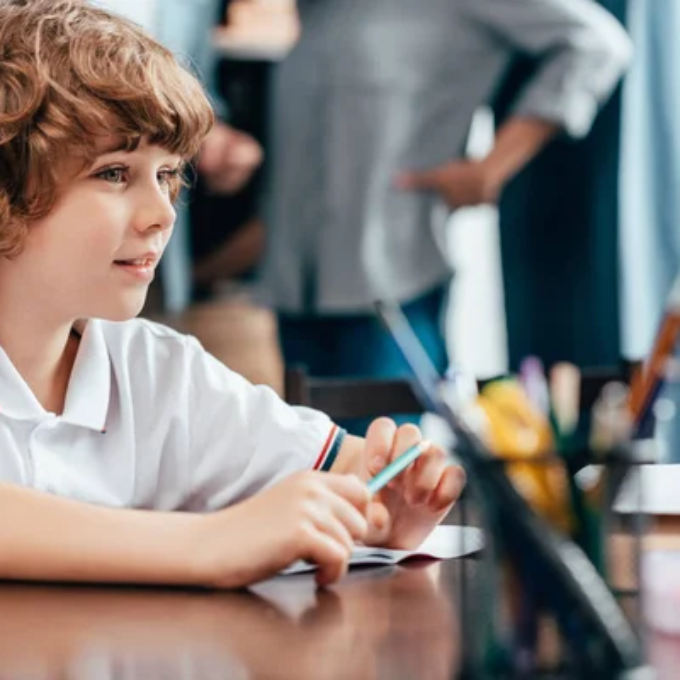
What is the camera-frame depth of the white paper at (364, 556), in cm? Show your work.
Opposite edges: (289, 566), (484, 545)
Physical size across the view ≈ 11.3 cm
Apparent size = √((484 − 289)² + (566 − 545)²) = 196 px
Focal length ≈ 2510 px
Depth = focal length × physical size ÷ apparent size = 2510 × 11.3 ÷ 196 = 144.7 cm
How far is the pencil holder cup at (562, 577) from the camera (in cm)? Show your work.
Opposite edges: (469, 449), (608, 677)
Physical size across the view ≈ 11.5 cm
Apparent size = √((608 − 469)² + (677 − 449)²) = 267 px
Depth = focal length × physical size ÷ apparent size = 2510 × 11.5 ÷ 267 = 108.1 cm
